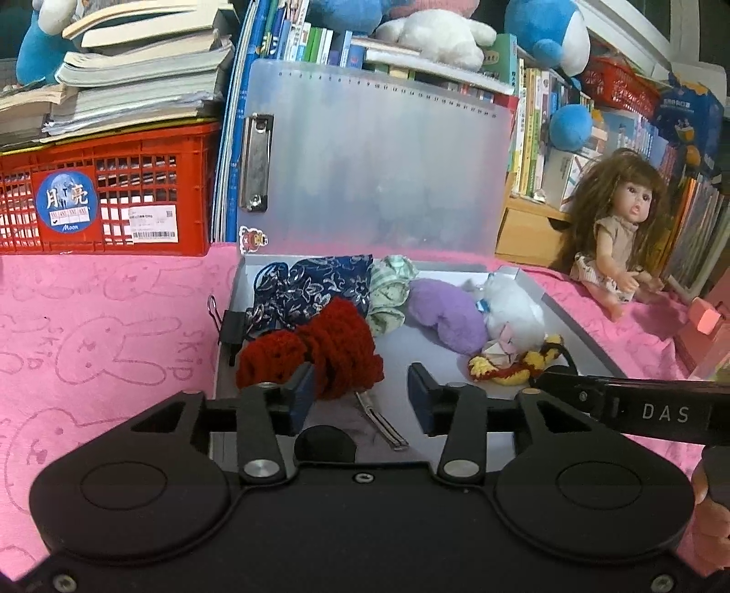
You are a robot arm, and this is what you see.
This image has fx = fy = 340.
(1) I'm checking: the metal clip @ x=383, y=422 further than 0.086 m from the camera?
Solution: Yep.
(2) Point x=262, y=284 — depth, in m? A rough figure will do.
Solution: 0.25 m.
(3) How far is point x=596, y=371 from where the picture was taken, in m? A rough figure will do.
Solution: 0.25 m.
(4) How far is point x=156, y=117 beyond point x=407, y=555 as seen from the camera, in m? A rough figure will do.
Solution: 0.21 m.
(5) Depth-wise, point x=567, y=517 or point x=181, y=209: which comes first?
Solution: Point x=567, y=517.
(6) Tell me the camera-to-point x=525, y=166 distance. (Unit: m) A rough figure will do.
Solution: 0.48 m.
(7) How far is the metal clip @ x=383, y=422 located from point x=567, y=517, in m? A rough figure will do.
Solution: 0.16 m.
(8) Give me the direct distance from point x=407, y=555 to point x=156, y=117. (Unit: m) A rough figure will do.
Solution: 0.35 m.
